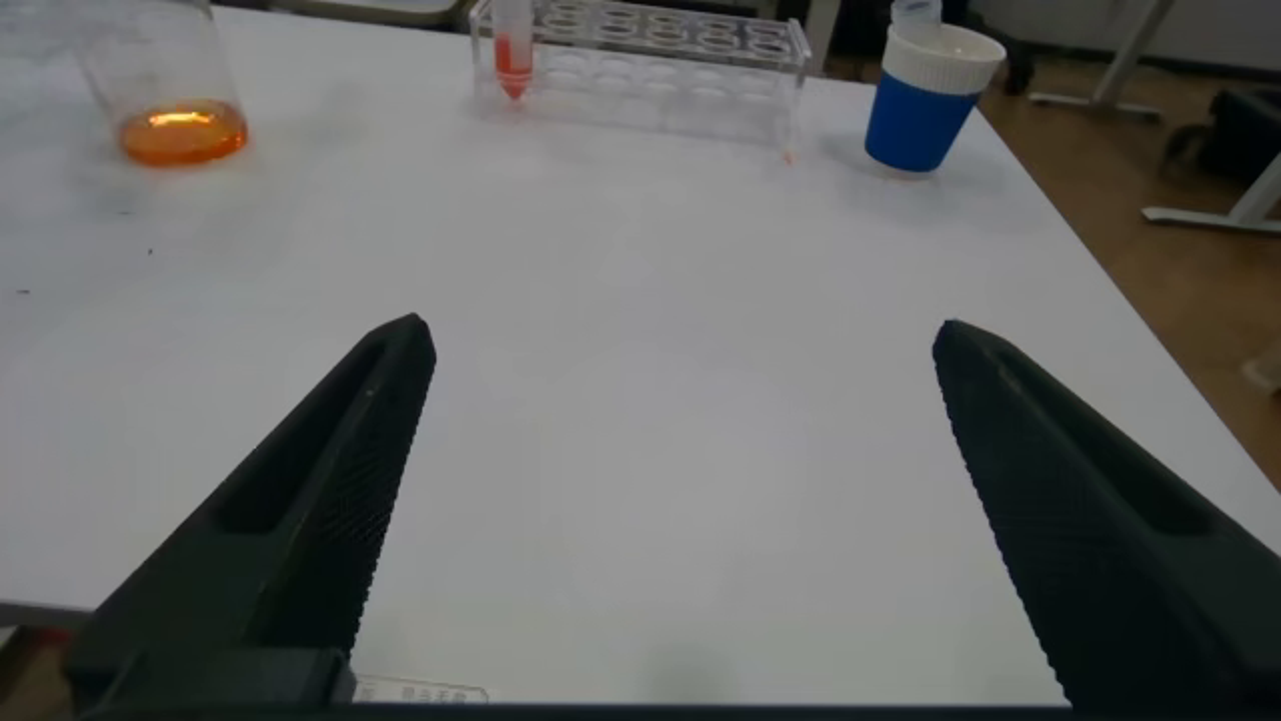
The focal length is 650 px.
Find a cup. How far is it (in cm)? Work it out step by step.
Location: (941, 63)
Edge pixels: (879, 87), (971, 107)
Size in pixels = √((971 − 879)² + (107 − 87)²) = 94 px
Real size ≈ 6.3 cm
Depth = focal length × real size ÷ size in pixels = 650 × 6.3 ÷ 94 = 43.6 cm
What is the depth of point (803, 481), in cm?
28.2
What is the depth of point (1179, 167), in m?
2.372
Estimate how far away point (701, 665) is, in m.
0.222
